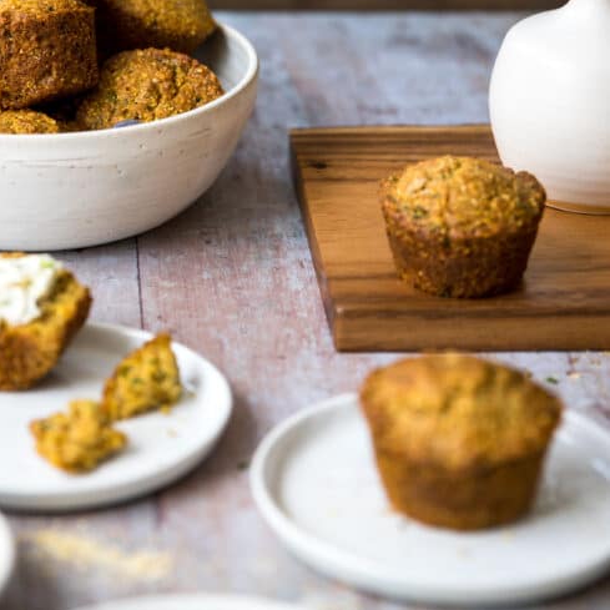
The camera is separated from the white plate @ (4, 440) by 875 mm.
The span of the broken muffin piece @ (77, 437) from edge to edge is 38 mm.
Looking at the cornbread muffin @ (459, 438) and the white ceramic bowl @ (26, 167), the camera sits closer to the cornbread muffin.
Relative to the camera, the broken muffin piece @ (77, 437) sits at a depth of 853 mm.
A gripper closing on the cornbread muffin @ (459, 438) needs an opening of about 78 mm.
